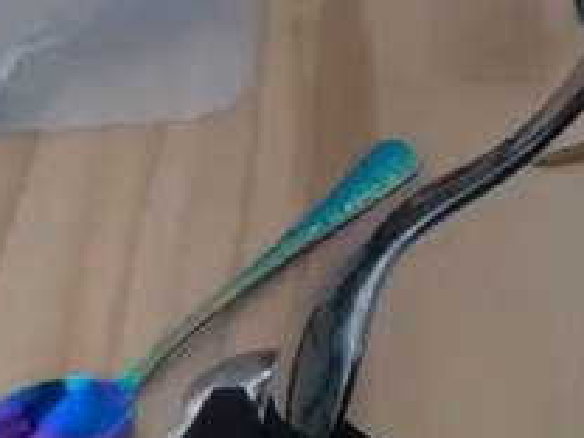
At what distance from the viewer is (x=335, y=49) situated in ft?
1.301

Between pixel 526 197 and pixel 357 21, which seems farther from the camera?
pixel 357 21

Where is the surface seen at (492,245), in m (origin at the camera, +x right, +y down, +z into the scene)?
(0.069, 0.010, 0.326)

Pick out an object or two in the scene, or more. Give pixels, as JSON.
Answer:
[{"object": "lavender-handled spoon", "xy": [526, 127]}]

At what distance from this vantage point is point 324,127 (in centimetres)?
36.9

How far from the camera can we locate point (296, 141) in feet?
1.204

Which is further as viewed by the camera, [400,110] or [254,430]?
[400,110]

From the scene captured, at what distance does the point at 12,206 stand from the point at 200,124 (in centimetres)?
8.5

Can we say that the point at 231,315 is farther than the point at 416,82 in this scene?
No

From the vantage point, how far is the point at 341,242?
33.5cm

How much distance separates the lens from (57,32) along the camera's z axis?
0.351m

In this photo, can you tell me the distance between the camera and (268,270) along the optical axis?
12.89 inches

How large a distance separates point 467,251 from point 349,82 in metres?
0.097

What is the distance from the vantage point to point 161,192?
359 millimetres

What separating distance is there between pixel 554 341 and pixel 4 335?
19.2cm

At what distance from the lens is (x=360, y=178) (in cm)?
34.9

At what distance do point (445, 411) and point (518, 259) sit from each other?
0.208 feet

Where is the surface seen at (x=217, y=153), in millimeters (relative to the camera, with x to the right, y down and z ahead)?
(-31, -26, 368)
